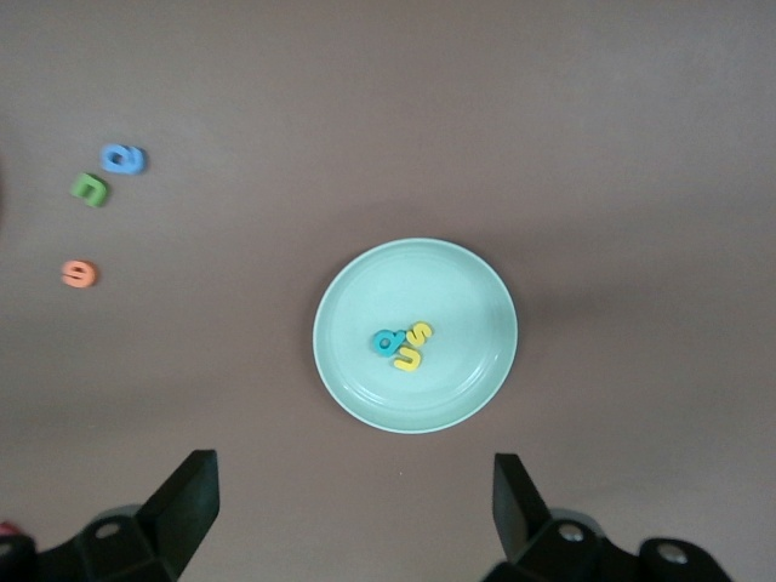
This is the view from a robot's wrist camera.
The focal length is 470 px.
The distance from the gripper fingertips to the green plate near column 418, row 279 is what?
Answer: The green plate near column 418, row 279 sits 30.8 cm from the gripper's fingertips.
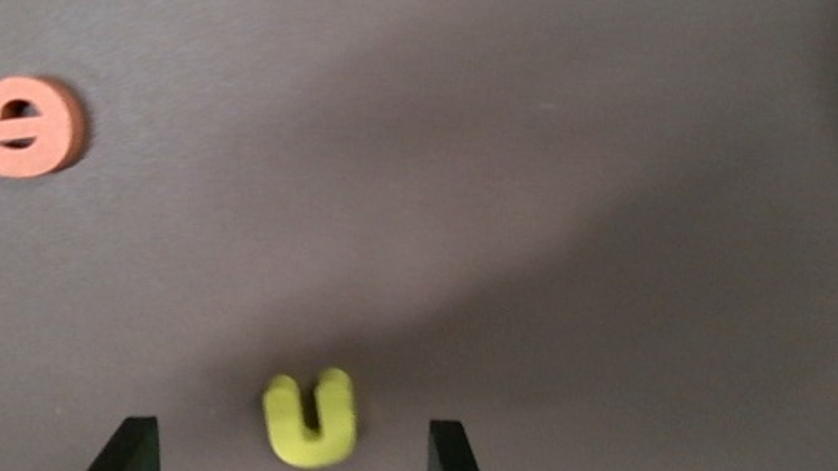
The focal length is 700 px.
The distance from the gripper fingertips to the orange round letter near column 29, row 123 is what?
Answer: The orange round letter near column 29, row 123 sits 10.7 cm from the gripper's fingertips.
